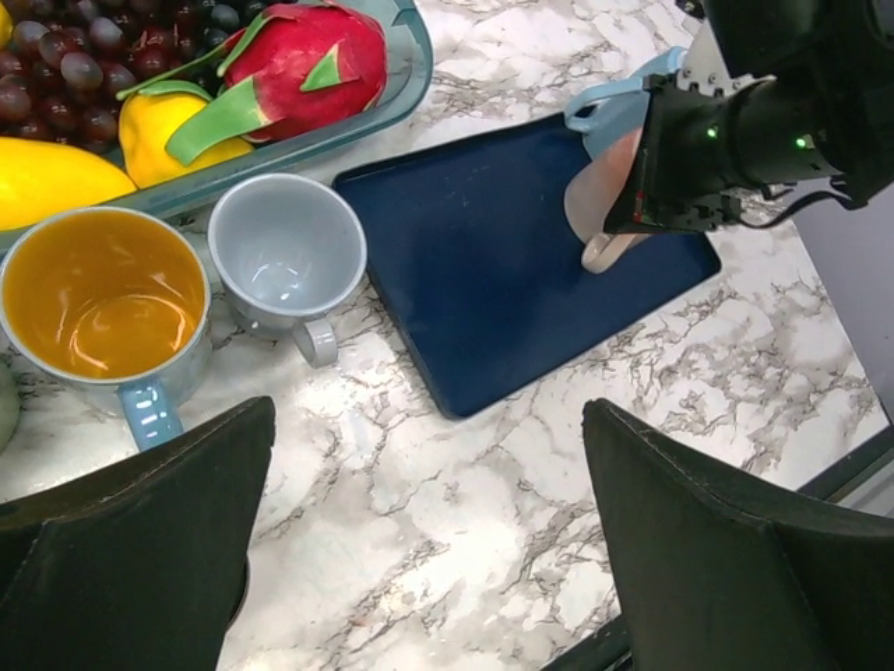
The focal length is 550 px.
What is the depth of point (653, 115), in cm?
35.2
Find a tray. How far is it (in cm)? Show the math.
Pixel: (485, 290)
Opposite edges: (475, 137), (586, 349)
Size in pixels = √((586 - 475)² + (349 - 137)²) = 239 px
True size ≈ 21.6 cm
Distance from the camera = focal length × true size / size in pixels = 550 × 21.6 / 239 = 49.7 cm
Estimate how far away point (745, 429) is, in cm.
53.7
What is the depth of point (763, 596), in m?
0.06
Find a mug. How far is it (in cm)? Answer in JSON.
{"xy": [287, 241], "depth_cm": 35.2}
